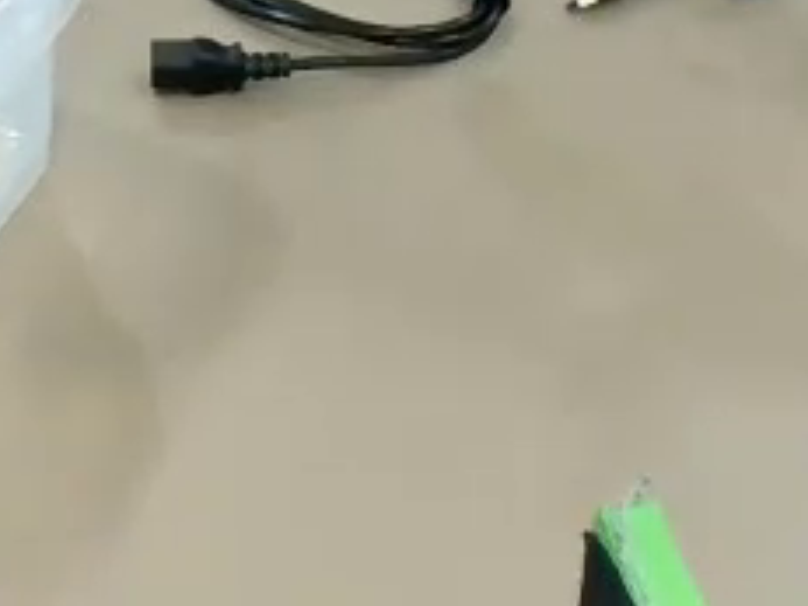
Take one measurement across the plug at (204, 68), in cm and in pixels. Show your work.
Physical size ≈ 6.4 cm
Endpoints: (152, 68), (292, 68)
Size in pixels = 292 - 152 = 140 px
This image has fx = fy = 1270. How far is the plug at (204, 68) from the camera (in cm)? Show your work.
Depth = focal length * physical size / size in pixels = 1270 * 6.4 / 140 = 58.1 cm
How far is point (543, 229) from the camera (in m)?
0.515
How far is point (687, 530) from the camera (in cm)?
41.4
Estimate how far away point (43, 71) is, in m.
0.468
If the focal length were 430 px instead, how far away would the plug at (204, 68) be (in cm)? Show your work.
Depth = focal length * physical size / size in pixels = 430 * 6.4 / 140 = 19.7 cm
